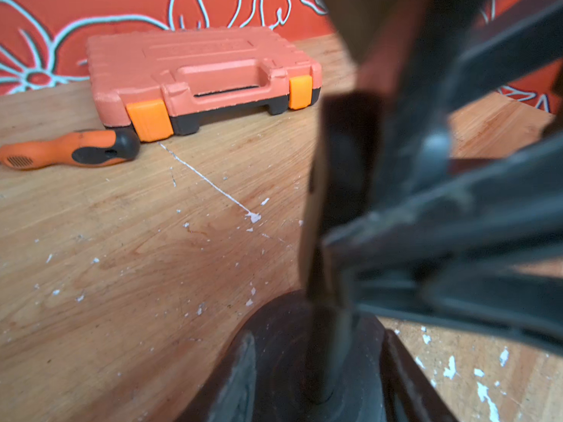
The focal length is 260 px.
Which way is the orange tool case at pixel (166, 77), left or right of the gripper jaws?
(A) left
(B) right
(A) left
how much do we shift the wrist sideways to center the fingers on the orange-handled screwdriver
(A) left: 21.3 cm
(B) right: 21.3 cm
(A) left: 21.3 cm
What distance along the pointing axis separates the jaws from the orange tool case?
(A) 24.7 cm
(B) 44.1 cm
(A) 24.7 cm
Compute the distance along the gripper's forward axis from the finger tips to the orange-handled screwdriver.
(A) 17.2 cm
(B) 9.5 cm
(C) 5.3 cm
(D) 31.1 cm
(A) 17.2 cm
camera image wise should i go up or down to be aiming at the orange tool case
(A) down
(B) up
(B) up
